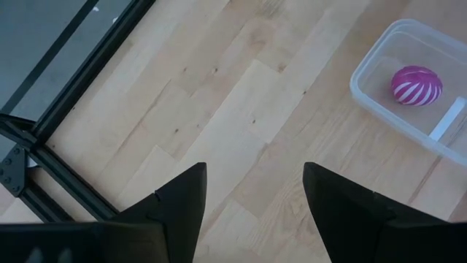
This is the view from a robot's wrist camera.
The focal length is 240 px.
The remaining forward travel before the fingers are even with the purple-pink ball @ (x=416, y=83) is 185 mm.
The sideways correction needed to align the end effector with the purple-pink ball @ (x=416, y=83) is 203 mm right.
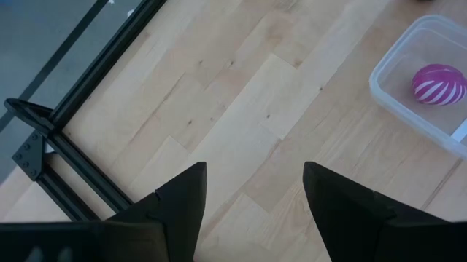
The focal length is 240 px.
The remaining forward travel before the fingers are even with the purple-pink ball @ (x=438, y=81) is 177 mm.
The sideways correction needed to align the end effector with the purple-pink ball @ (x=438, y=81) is 223 mm right.
